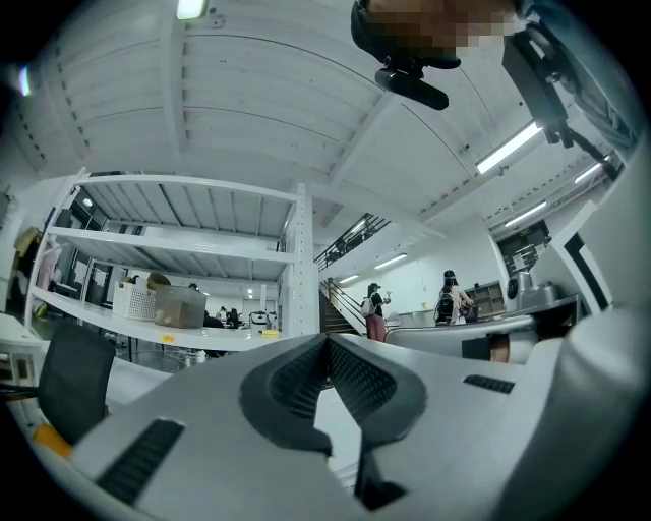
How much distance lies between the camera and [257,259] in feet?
2.359

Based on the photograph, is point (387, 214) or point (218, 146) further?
point (387, 214)

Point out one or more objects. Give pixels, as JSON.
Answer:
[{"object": "white shelving rack", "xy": [183, 254]}]

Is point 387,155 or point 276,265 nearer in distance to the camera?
point 276,265

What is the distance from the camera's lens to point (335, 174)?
5.728ft

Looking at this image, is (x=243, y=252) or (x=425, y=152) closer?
(x=243, y=252)

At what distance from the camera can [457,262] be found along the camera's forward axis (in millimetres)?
2937

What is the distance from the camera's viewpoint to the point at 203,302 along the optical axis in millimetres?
882

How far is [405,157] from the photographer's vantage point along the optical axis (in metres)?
1.620

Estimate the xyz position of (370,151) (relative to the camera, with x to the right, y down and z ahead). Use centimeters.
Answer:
(53.8, -133.1, 158.0)

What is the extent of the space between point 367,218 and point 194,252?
441.7cm

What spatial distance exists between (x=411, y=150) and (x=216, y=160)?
2.313 meters

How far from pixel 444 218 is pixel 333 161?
264.2cm

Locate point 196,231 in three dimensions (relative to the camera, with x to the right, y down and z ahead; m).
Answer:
(-1.139, -0.266, 1.112)

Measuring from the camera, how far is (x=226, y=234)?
4.015 feet

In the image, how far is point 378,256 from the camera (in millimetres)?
4732

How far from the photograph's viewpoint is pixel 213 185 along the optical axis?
720mm

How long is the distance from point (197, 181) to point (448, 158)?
271.3 cm
